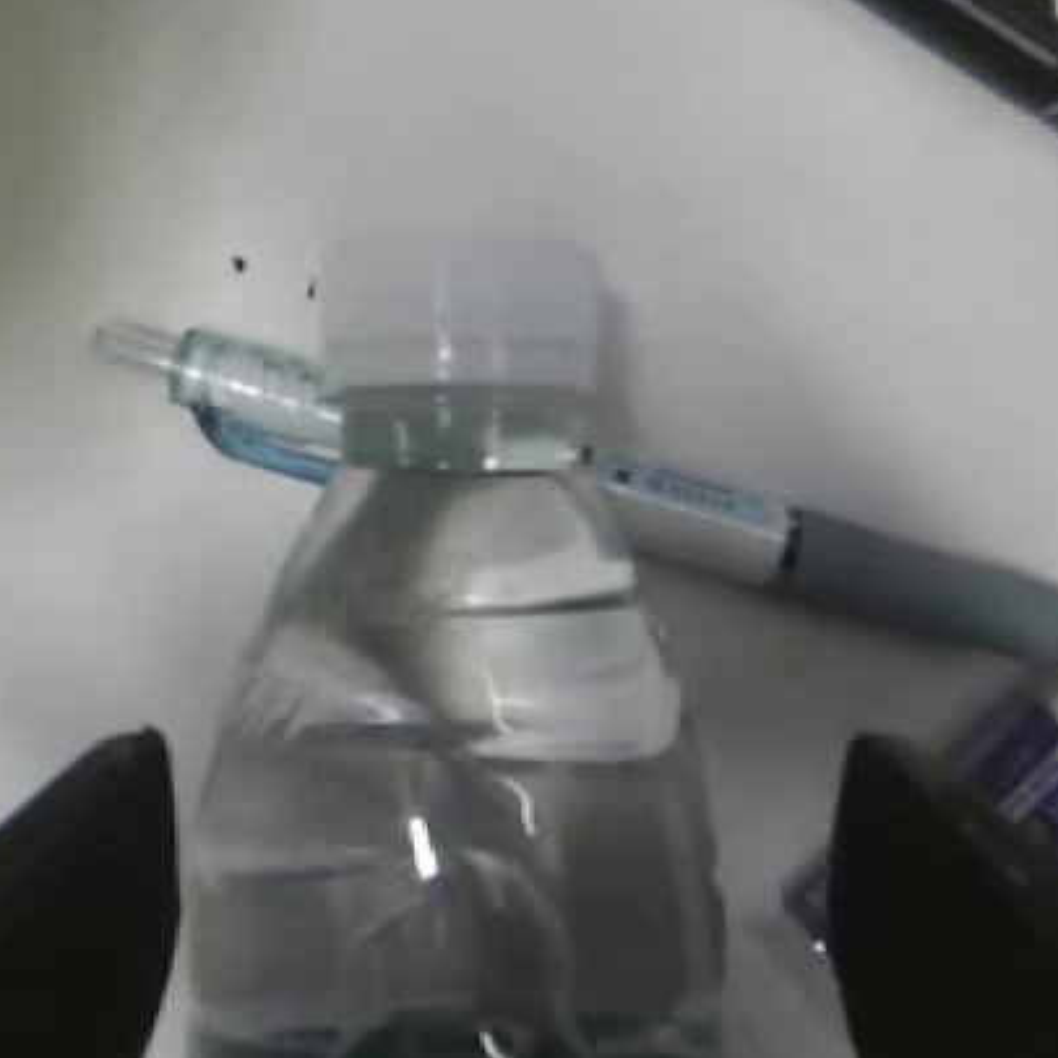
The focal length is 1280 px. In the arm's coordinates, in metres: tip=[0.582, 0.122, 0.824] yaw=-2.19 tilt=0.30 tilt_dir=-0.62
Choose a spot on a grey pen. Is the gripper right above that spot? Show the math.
Grey pen: at (863, 556)
Where the gripper would land: (501, 858)
Error right in the image ≈ 0.047 m
Error up in the image ≈ 0.024 m
Image right, in the arm's axes = (cos(yaw), sin(yaw)) = (cos(-2.19), sin(-2.19)) = (-0.580, -0.814)
Image up, in the arm's axes = (-sin(yaw), cos(yaw)) = (0.814, -0.580)
Move = error right * image right + error up * image up = 0.047 * (-0.580, -0.814) + 0.024 * (0.814, -0.580) = (-0.008, -0.052) m
Target = tip + move = (0.582, 0.122) + (-0.008, -0.052) = (0.574, 0.070) m
Distance to move = sqrt((-0.008)^2 + (-0.052)^2) = 0.053 m
Lined up (within 0.02 m)? 0.053 >= 0.02, so no
